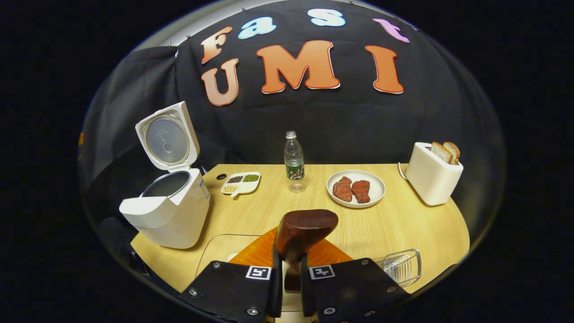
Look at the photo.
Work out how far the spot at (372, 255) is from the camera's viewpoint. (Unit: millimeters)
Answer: 208
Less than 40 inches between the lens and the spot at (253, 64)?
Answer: Yes.
